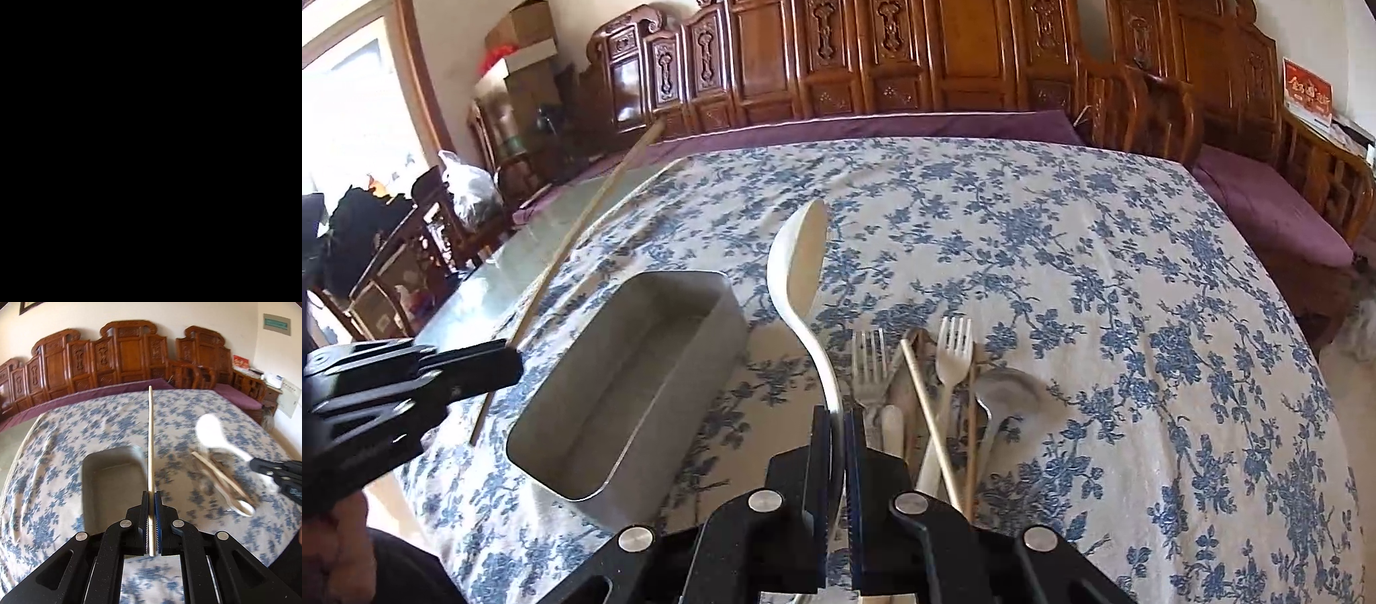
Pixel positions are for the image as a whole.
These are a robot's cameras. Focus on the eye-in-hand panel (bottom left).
- What is the depth value of the empty grey metal tray at x=110, y=483?
- 28.8 cm
- What's the camera-distance offset of the spot at x=271, y=450 beyond the spot at x=75, y=494?
- 11.4 cm
- Estimate the distance that separates the spot at x=159, y=572 and the empty grey metal tray at x=110, y=483.
- 19.9 cm
- Can you tell how far the spot at x=75, y=484 is from the camera?
- 28.4 cm
- From where this photo was taken, how far away is the spot at x=237, y=416?
- 54.2 cm
- what depth is the spot at x=240, y=485 at
- 28.5 cm
- From the camera, how far is the spot at x=159, y=572?
- 16.5 cm
